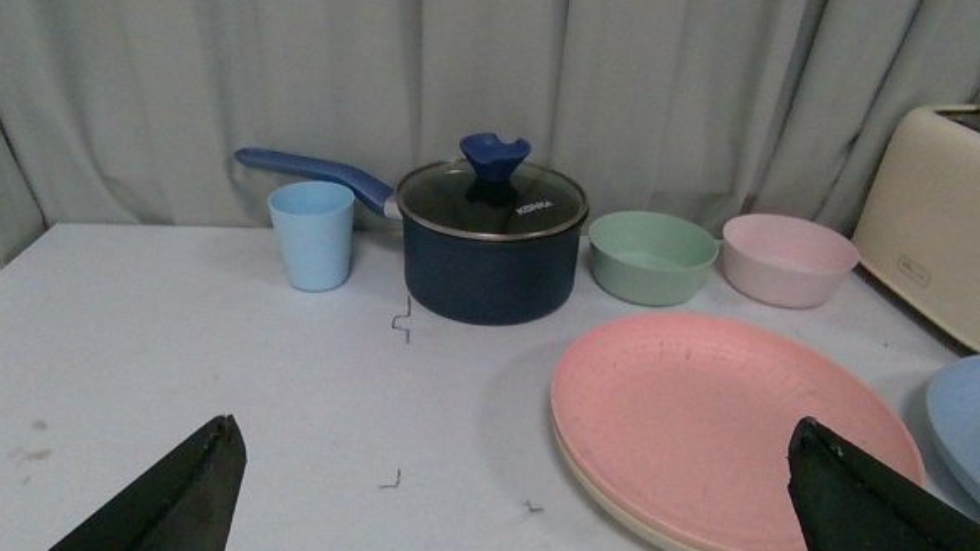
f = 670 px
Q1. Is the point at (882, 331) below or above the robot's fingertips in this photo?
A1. In the photo, the point at (882, 331) is above the robot's fingertips.

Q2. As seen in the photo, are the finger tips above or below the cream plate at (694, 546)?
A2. The finger tips appear above the cream plate at (694, 546) in the photo.

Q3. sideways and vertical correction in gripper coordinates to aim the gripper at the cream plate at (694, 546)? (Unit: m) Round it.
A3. The gripper should go 0.13 m to the right and 0.23 m down.

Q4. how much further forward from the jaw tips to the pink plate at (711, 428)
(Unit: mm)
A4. Close to 271 mm.

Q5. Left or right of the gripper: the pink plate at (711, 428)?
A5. Easy: right.

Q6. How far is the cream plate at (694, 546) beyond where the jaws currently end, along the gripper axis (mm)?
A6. Looks like 159 mm.

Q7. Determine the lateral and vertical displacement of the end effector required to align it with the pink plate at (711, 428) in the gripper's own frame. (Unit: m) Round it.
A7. Aligning the claw with the pink plate at (711, 428) in the tool frame takes 0.18 m to the right and 0.25 m down.

